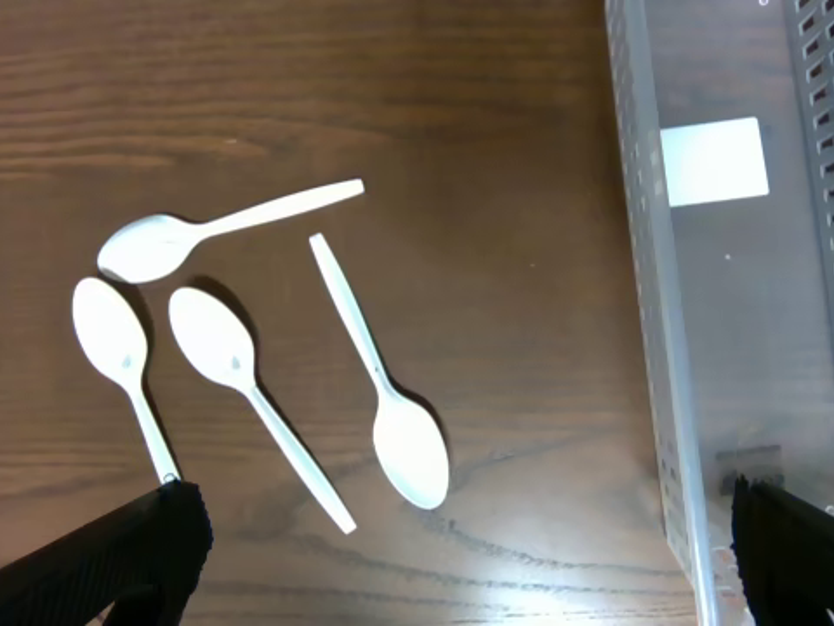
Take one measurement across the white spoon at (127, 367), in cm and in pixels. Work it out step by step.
True span ~ 12.7 cm
Endpoints: (83, 279), (179, 472)
Apparent span = sqrt((179 - 83)**2 + (472 - 279)**2) = 216 px
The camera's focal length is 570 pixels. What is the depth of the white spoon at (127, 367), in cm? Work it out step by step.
Distance = focal length * true span / apparent span = 570 * 12.7 / 216 = 33.5 cm
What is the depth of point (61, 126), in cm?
34.4
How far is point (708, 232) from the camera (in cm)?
31.9
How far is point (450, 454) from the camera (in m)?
0.322
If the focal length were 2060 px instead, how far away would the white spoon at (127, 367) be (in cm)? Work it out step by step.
Distance = focal length * true span / apparent span = 2060 * 12.7 / 216 = 121.1 cm
